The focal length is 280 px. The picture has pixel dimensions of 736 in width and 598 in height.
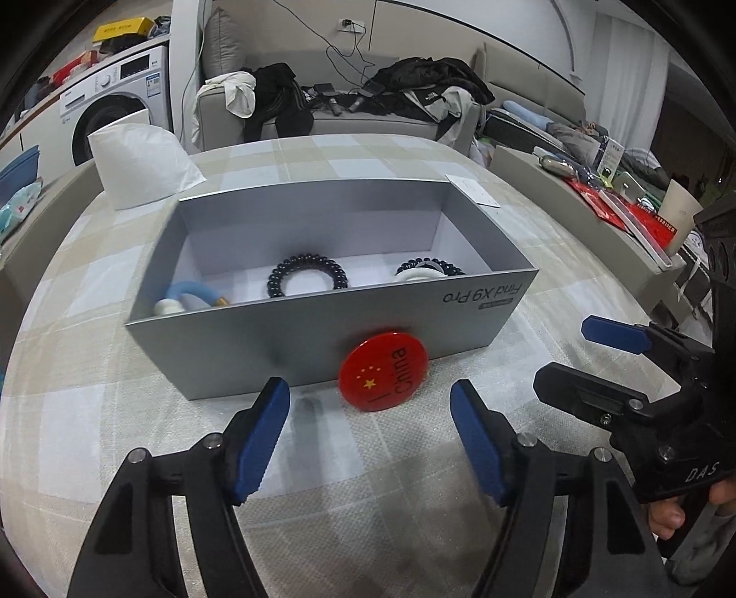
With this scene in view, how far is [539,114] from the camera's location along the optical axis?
1.717 metres

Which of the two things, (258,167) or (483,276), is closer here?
(483,276)

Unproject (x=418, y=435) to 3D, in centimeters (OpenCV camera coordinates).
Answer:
(2.4, 5.8, 12.6)

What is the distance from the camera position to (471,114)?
109.7 centimetres

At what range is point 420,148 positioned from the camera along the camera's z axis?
44.5 cm

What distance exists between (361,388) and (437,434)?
0.046 m

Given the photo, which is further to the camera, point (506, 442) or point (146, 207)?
point (146, 207)

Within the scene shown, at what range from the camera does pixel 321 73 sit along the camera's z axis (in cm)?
108.1

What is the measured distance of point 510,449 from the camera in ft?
0.218

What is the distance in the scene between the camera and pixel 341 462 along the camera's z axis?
0.114 m

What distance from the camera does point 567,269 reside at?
24.5cm

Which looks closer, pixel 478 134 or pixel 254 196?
pixel 254 196

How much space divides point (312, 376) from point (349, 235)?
0.103 metres

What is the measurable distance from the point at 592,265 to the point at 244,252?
1.217 ft

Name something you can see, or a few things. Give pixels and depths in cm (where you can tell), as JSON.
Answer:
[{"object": "red round badge", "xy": [383, 369], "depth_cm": 12.0}, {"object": "grey open box", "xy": [295, 340], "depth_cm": 10.8}, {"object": "black bead bracelet", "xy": [306, 276]}, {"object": "white tissue pack", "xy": [138, 162]}, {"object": "white bangle", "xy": [425, 274]}, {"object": "light blue ring", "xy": [192, 290]}]

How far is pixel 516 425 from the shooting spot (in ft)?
0.432

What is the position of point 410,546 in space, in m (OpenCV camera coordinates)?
(0.018, 0.099, 0.090)

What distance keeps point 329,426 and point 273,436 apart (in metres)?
0.039
